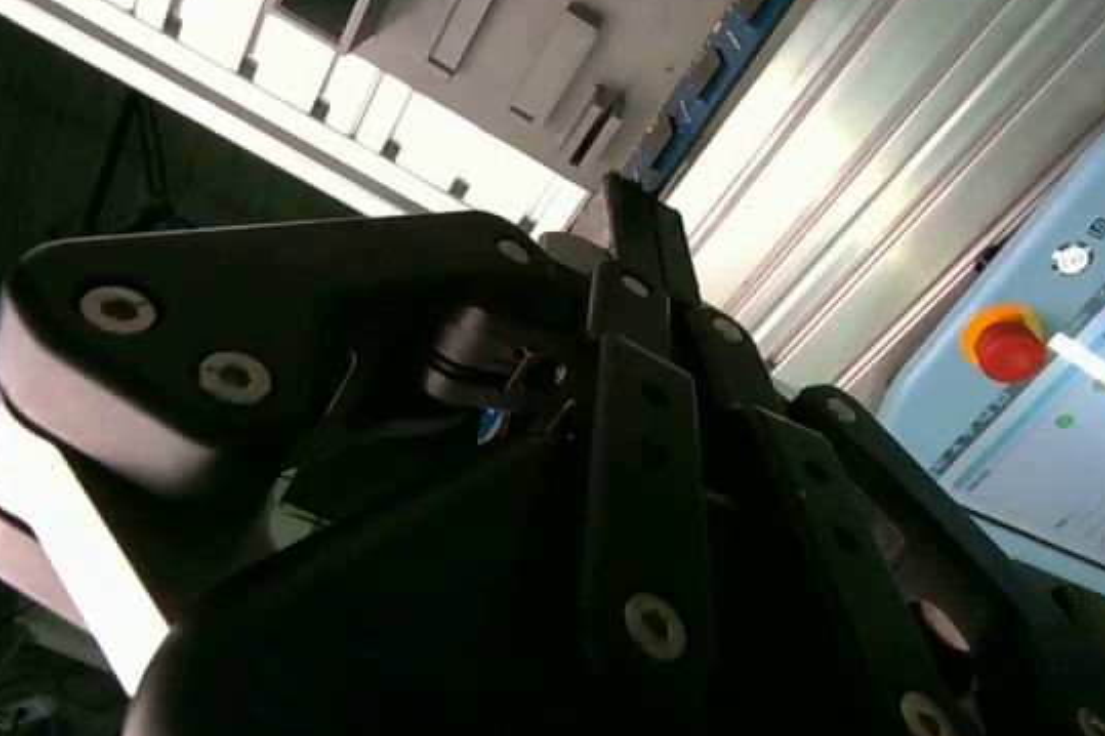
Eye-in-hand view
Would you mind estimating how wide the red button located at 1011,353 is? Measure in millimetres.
31 mm

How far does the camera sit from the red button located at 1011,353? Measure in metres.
0.374 m

